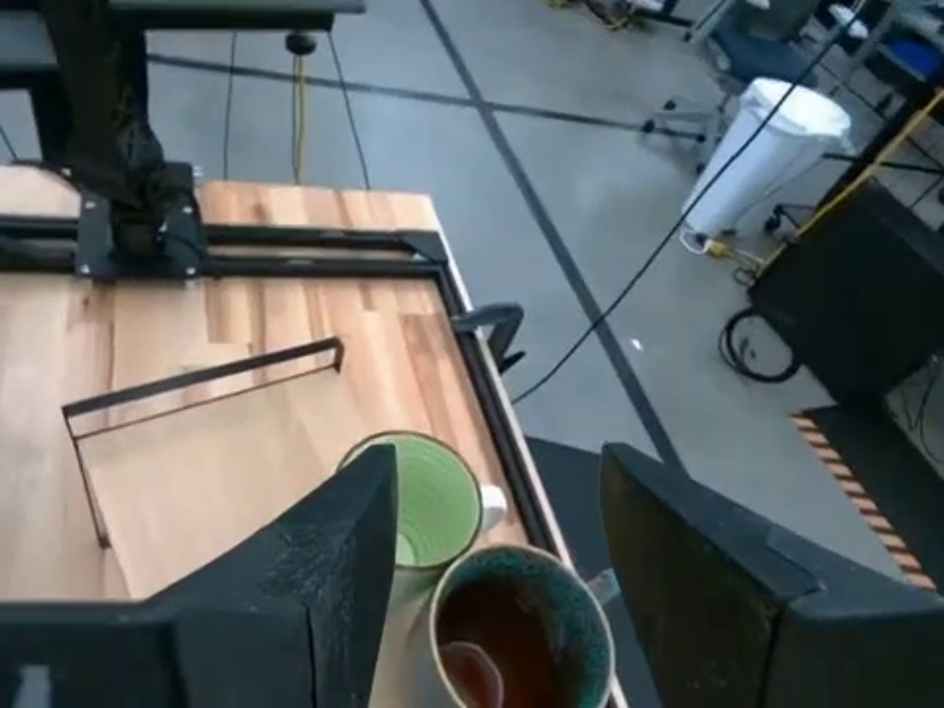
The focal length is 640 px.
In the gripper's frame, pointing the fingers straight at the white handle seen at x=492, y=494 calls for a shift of 1.9 cm right and 17.0 cm down.
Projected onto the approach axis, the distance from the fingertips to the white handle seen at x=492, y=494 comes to 25.4 cm.
